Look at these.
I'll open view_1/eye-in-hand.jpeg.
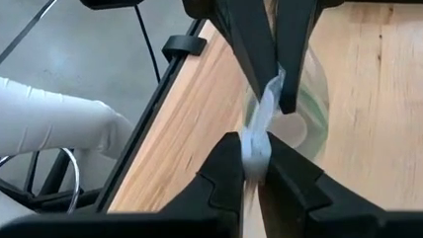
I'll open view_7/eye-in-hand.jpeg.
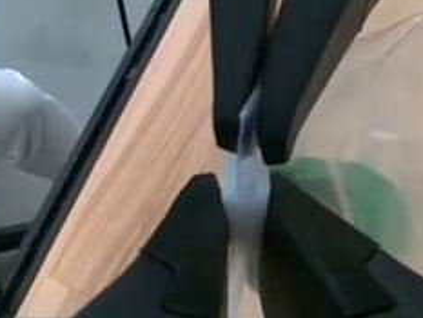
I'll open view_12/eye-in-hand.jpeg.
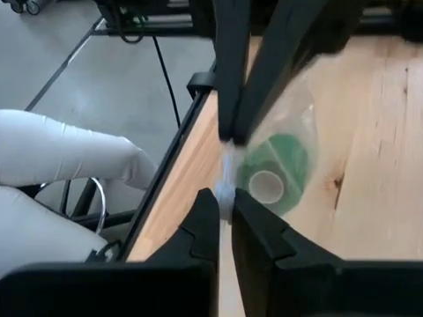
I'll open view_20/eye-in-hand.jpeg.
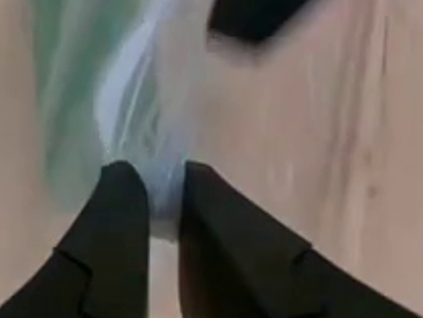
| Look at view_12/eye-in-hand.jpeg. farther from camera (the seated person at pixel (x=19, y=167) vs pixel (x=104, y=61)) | pixel (x=104, y=61) |
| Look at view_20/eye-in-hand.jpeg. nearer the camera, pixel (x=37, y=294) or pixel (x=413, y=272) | pixel (x=37, y=294) |
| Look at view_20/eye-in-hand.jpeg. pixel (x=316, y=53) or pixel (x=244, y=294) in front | pixel (x=244, y=294) |
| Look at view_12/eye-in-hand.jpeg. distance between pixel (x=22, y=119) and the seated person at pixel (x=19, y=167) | 11.9 centimetres |
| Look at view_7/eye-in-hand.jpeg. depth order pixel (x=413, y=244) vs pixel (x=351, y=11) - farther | pixel (x=413, y=244) |
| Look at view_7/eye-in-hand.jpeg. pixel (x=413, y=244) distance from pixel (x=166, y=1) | 21.7 centimetres |
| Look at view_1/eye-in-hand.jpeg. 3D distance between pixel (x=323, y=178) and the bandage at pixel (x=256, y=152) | 2.1 centimetres |
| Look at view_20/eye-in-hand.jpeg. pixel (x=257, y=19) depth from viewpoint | 7.2 centimetres |
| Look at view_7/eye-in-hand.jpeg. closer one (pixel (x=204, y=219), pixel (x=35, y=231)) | pixel (x=204, y=219) |
